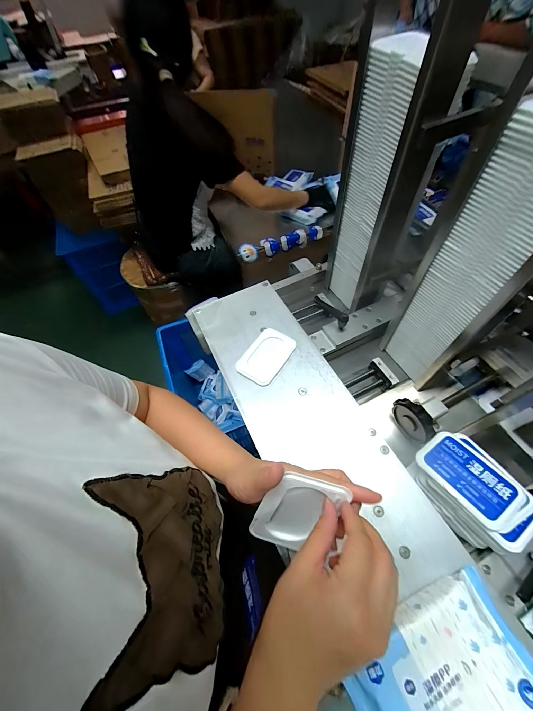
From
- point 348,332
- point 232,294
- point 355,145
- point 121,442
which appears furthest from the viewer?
point 232,294

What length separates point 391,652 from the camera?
271 millimetres

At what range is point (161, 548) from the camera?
211 millimetres

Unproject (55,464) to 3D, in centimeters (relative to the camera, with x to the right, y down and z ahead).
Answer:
(-14.8, 7.6, 18.9)

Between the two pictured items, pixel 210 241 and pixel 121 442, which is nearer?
pixel 121 442

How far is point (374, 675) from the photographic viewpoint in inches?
10.35

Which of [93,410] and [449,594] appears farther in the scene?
[449,594]

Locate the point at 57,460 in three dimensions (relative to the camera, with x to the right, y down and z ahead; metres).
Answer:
(-0.148, 0.074, 0.191)

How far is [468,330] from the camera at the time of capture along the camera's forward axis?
1.156ft

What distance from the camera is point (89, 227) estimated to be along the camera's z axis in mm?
1470

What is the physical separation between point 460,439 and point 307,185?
47.14 inches

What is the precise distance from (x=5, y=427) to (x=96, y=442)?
5.8 cm

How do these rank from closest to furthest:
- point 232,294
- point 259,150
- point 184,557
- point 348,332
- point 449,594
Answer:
1. point 184,557
2. point 449,594
3. point 348,332
4. point 232,294
5. point 259,150

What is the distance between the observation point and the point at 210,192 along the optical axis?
1.016 meters

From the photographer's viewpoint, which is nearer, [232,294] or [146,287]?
[232,294]

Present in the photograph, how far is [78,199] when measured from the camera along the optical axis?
1409mm

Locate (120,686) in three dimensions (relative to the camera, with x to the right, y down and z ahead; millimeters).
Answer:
(-84, 191, 156)

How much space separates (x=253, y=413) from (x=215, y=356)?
0.133 meters

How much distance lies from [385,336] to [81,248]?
1.740 meters

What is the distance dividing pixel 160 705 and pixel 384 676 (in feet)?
0.744

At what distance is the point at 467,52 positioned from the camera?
276 millimetres

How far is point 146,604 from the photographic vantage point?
0.184 meters

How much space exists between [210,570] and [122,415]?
0.538 feet
